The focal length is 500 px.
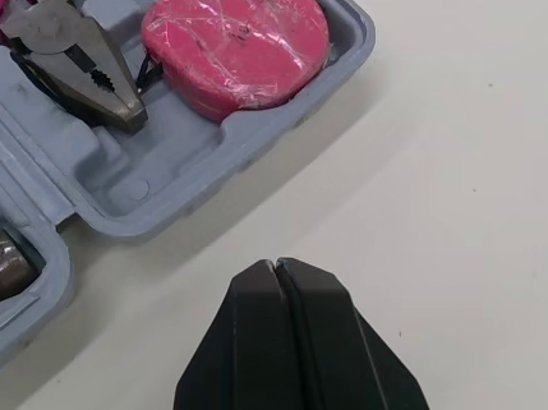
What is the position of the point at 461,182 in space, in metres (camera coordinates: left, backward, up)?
(-0.067, -0.184, 0.008)

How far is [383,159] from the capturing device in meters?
0.182

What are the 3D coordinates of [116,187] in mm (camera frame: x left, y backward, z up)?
(50, -158, 5)

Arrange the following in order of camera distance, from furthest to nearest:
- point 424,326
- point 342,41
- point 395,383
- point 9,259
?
1. point 342,41
2. point 424,326
3. point 9,259
4. point 395,383

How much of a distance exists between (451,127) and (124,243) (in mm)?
126

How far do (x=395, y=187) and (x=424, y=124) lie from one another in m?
0.029

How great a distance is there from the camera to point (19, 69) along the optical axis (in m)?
0.161

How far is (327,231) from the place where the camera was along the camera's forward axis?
16.9 centimetres

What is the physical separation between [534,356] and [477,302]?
0.024 m

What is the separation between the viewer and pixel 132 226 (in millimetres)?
147

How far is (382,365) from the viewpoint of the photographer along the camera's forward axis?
68 millimetres

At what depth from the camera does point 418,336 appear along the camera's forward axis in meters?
0.161

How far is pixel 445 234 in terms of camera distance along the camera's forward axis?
0.175m

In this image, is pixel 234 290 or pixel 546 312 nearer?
pixel 234 290

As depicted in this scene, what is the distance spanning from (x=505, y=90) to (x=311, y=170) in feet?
0.285

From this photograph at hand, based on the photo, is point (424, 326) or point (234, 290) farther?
point (424, 326)

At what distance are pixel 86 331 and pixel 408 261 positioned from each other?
10.6 cm

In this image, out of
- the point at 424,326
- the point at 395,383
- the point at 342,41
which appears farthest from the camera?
the point at 342,41

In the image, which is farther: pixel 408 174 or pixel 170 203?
pixel 408 174

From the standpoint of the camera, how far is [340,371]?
0.063 m

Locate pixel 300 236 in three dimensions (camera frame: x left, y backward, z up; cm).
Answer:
(-0.9, -16.7, -1.1)

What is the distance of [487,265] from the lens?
17.3 centimetres
